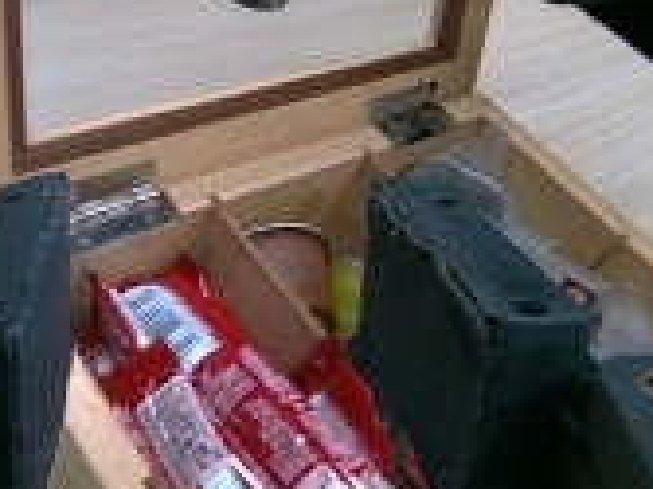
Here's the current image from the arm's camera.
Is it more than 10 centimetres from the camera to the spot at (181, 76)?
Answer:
Yes.
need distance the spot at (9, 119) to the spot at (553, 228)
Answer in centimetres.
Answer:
approx 21.5 centimetres
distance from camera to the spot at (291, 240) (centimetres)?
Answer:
That's 28.3 centimetres.
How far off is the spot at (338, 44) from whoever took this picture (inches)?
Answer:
That's 12.0 inches.
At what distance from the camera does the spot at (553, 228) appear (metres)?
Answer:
It's roughly 0.345 metres from the lens.
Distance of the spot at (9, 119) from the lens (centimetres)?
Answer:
The spot at (9, 119) sits about 21.0 centimetres away.
